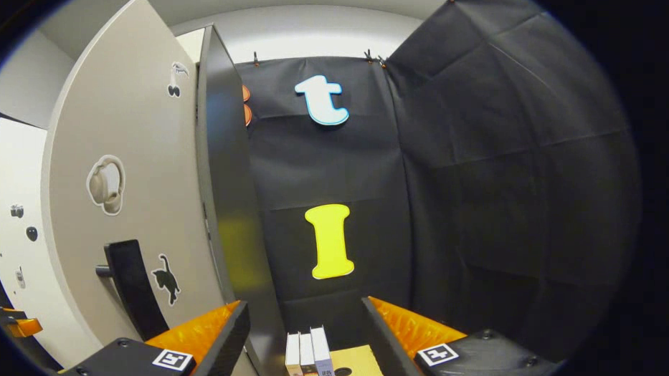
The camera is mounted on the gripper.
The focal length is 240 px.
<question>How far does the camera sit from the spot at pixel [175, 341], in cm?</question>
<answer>Approximately 6.3 cm</answer>
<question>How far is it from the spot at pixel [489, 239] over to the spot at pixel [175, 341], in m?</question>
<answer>Approximately 0.761 m</answer>
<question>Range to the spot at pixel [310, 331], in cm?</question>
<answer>Approximately 50.1 cm</answer>
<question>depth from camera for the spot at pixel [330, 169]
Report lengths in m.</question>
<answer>Approximately 0.855 m</answer>
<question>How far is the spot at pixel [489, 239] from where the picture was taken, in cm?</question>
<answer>Approximately 57.3 cm</answer>
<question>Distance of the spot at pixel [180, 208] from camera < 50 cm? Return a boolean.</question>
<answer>True</answer>
